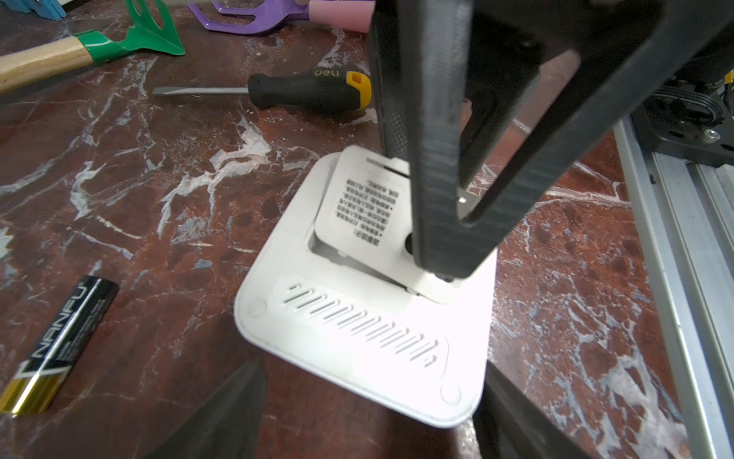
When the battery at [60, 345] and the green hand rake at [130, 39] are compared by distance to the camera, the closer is the battery.
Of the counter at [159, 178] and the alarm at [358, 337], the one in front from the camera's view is the alarm.
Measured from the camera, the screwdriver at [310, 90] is 18 cm away.
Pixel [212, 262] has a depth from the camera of 13 cm.
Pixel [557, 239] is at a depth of 15 cm.
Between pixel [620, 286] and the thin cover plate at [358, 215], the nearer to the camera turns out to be the thin cover plate at [358, 215].
